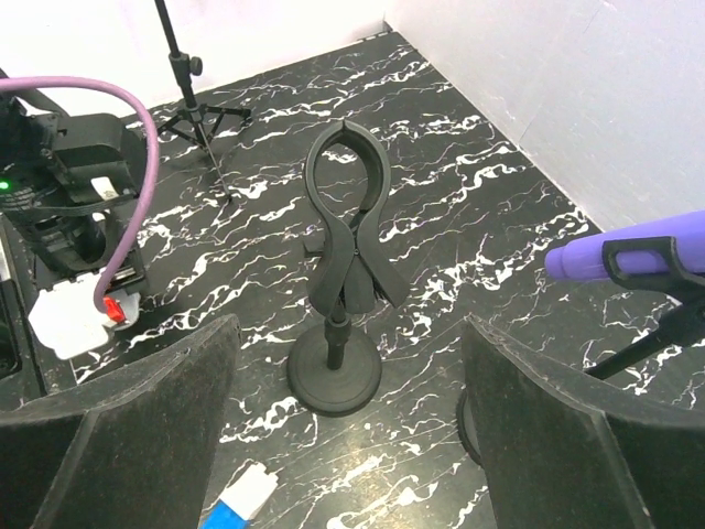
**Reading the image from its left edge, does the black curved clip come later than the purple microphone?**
No.

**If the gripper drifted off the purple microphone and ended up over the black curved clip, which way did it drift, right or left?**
Left.

